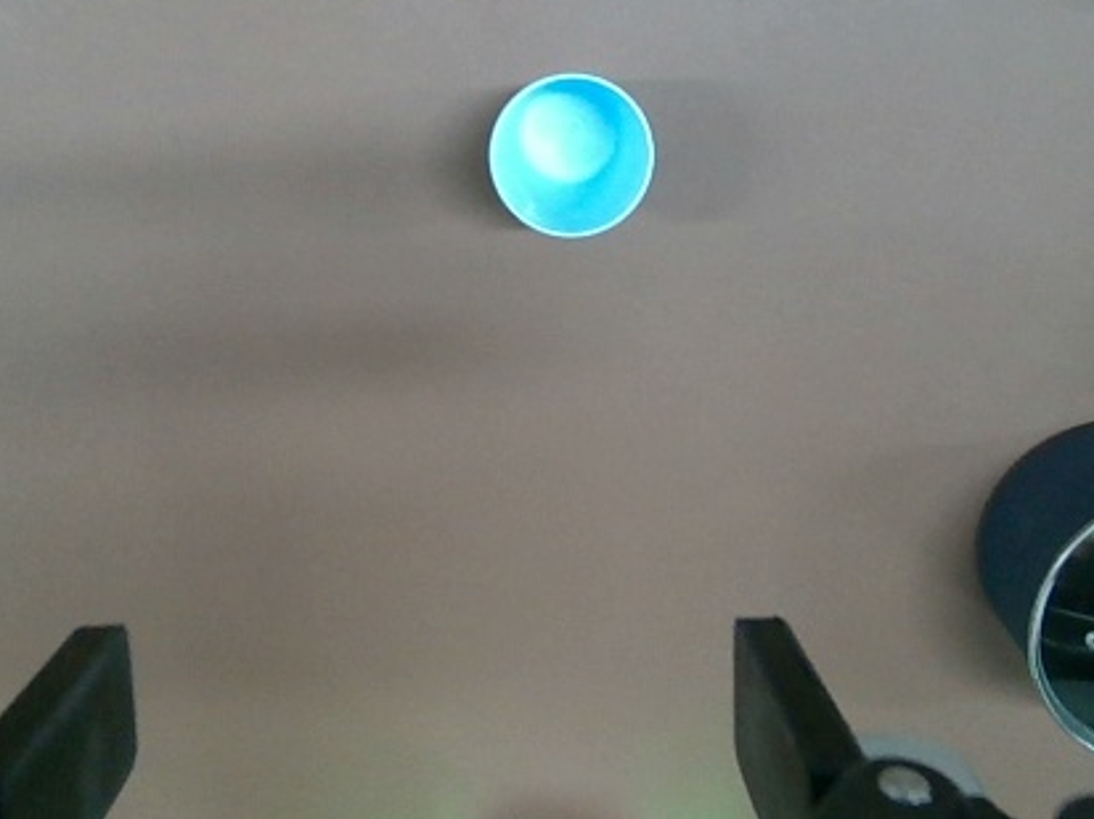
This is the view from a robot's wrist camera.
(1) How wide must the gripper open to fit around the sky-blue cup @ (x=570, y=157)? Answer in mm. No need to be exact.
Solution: Best guess: 82 mm.
